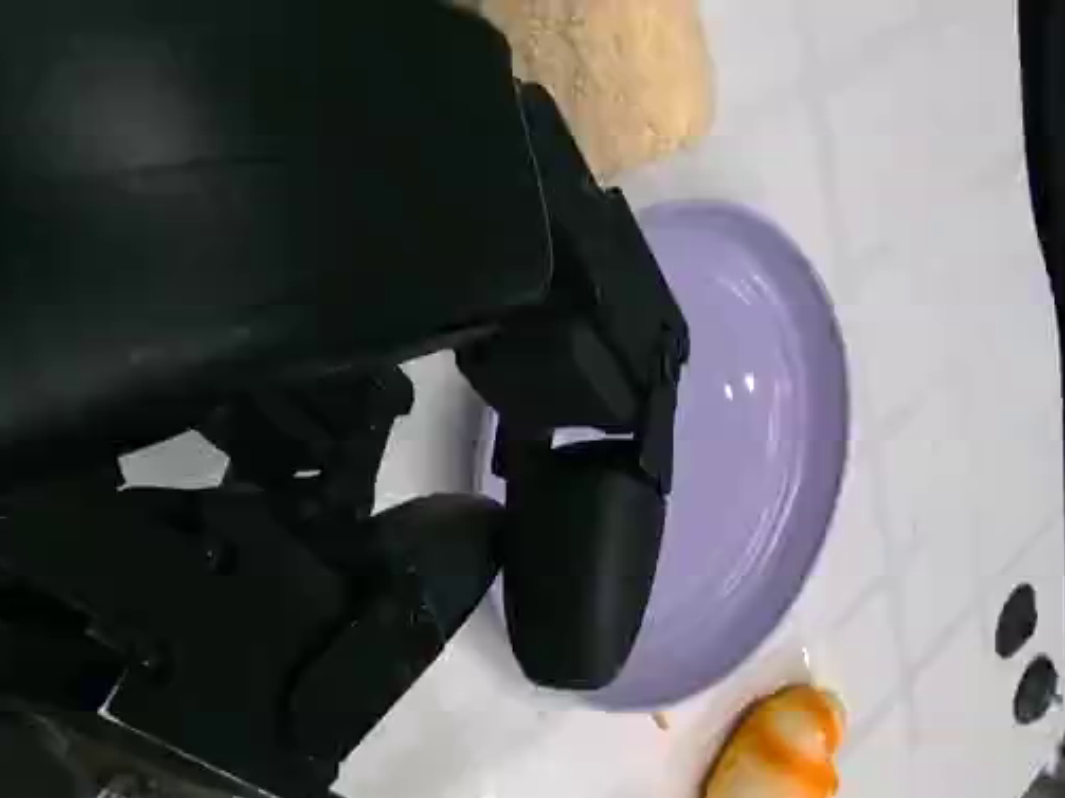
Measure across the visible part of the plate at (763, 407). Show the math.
Actual span ≈ 19.4 cm
Opposite edges: (701, 688), (757, 213)
Span in pixels = √((757 - 701)² + (688 - 213)²) = 478 px
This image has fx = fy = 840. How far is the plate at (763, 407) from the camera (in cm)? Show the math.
Distance = focal length · actual span / span in pixels = 840 · 19.4 / 478 = 34.1 cm
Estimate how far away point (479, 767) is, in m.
0.319
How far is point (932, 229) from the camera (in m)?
0.431
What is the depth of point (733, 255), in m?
0.327
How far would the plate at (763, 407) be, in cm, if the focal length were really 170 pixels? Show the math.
Distance = focal length · actual span / span in pixels = 170 · 19.4 / 478 = 6.9 cm
